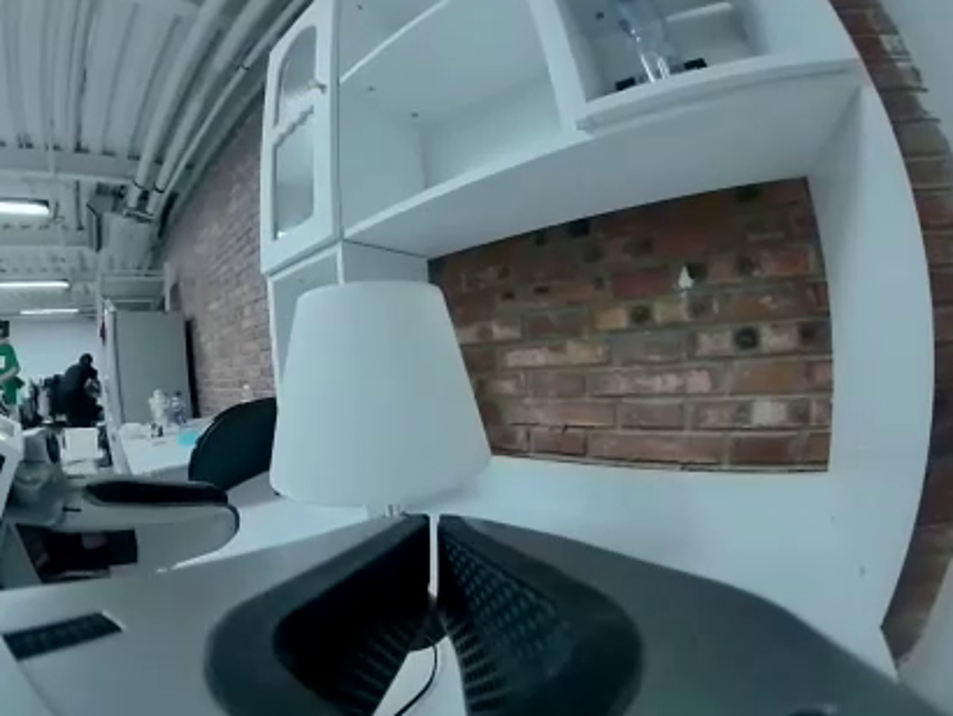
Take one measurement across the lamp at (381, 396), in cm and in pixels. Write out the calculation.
Actual size ≈ 16.3 cm
Edges: (280, 396), (473, 396)
Size in the image = 473 - 280 = 193 px
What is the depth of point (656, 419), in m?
0.55
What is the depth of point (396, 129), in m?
0.68
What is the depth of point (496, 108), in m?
0.62
